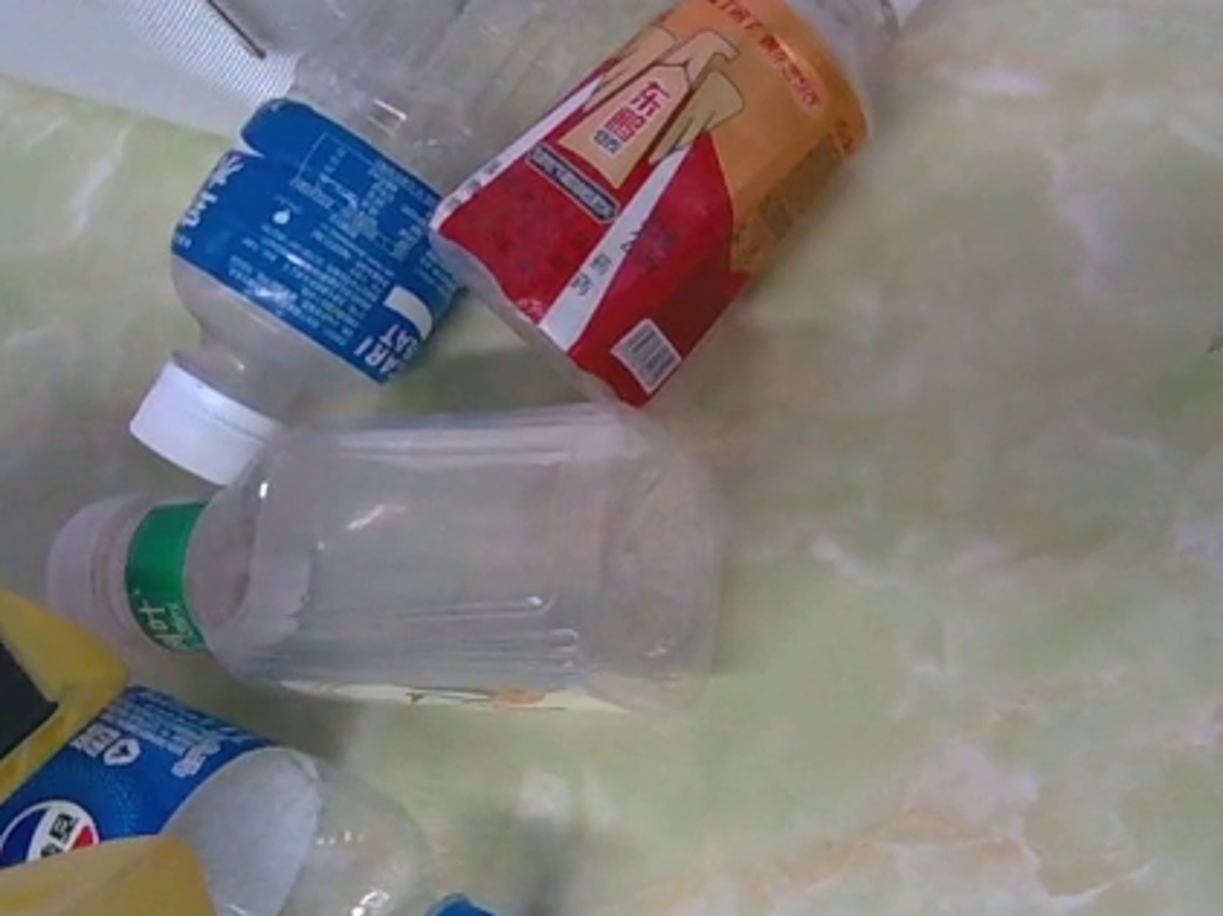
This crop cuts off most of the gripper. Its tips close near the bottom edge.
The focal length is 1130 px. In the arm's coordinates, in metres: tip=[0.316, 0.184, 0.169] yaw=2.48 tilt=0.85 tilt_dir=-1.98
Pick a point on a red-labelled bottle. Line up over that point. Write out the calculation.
Red-labelled bottle: at (659, 178)
Where the gripper would land: (980, 882)
Offset right in the picture: about -0.047 m
Offset up in the picture: about 0.142 m
Picture right, in the arm's axes = (cos(yaw), sin(yaw)) = (cos(2.48), sin(2.48)) = (-0.789, 0.614)
Picture up, in the arm's axes = (-sin(yaw), cos(yaw)) = (-0.614, -0.789)
Move = offset right * picture right + offset up * picture up = -0.047 * (-0.789, 0.614) + 0.142 * (-0.614, -0.789) = (-0.050, -0.141) m
Target = tip + move = (0.316, 0.184) + (-0.050, -0.141) = (0.266, 0.043) m
Distance to move = sqrt((-0.050)^2 + (-0.141)^2) = 0.150 m
Lined up before the move (within 0.02 m)? 0.150 >= 0.02, so no
